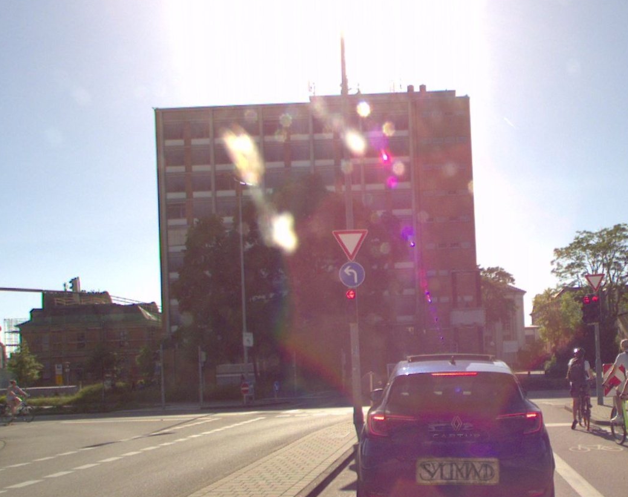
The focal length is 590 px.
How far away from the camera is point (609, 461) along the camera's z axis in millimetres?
7461

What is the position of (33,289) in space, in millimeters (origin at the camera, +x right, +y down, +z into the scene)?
(-11446, 1989, 28193)

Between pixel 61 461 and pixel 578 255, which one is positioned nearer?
pixel 61 461

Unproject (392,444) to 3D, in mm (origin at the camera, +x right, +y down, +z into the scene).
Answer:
(661, 1625, 4776)

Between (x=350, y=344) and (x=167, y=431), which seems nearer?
(x=167, y=431)

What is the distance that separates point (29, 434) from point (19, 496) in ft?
42.1

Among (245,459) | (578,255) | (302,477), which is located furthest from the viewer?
(578,255)

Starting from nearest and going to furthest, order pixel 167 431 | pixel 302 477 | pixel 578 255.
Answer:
1. pixel 302 477
2. pixel 167 431
3. pixel 578 255

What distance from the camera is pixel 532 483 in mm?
4450

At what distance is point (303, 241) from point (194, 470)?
45165 millimetres

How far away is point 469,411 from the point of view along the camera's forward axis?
4.65 metres

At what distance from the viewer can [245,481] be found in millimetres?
7082

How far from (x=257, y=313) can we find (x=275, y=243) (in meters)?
6.28

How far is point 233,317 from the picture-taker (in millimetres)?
52366

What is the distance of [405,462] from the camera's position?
4.68 m

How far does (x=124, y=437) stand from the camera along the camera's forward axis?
16.0m

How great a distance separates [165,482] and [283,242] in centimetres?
4497

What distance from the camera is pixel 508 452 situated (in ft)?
14.8

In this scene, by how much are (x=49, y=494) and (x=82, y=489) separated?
37 cm

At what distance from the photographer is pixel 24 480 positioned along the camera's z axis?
32.3 ft

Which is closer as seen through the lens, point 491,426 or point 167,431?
point 491,426

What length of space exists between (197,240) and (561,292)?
39.6 meters

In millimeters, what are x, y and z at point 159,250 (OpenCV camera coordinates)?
(-19727, 950, 87025)
